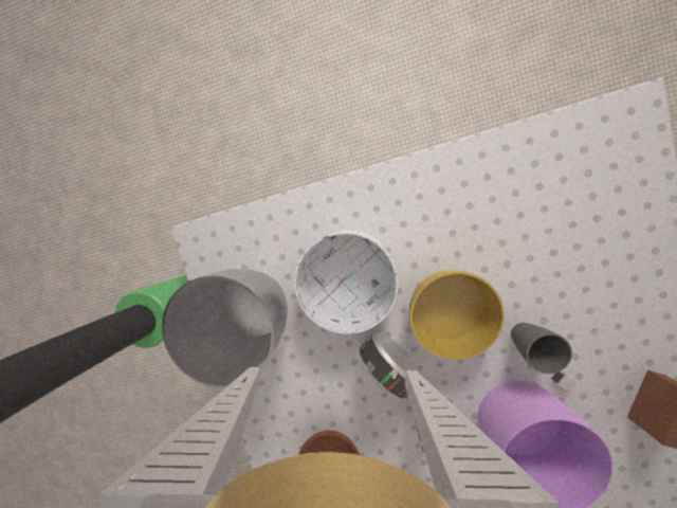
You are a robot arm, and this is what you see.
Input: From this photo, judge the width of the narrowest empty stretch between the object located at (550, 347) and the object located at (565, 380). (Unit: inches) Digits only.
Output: 2.0
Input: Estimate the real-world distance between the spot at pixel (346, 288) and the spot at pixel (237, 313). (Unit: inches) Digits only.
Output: 6.7
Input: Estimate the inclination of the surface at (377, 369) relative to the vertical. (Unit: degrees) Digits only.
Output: 61
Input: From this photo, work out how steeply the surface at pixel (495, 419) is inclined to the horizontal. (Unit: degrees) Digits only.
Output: 88
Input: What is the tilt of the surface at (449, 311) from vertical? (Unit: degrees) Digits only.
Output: 90
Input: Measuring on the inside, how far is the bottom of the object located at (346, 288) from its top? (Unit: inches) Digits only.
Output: 2.0
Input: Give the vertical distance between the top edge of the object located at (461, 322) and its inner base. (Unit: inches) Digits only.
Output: 1.7
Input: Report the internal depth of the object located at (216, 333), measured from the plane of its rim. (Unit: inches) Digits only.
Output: 4.3
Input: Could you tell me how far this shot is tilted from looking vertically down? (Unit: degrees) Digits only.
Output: 9
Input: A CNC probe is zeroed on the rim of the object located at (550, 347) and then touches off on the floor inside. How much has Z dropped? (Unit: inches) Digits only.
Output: 2.3
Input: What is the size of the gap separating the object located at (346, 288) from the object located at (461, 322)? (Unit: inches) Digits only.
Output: 0.9
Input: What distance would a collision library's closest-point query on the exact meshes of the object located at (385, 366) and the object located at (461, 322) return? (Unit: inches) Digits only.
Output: 1.2
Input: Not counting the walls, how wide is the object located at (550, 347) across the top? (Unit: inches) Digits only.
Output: 1.9
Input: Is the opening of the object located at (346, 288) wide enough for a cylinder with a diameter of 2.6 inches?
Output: Yep
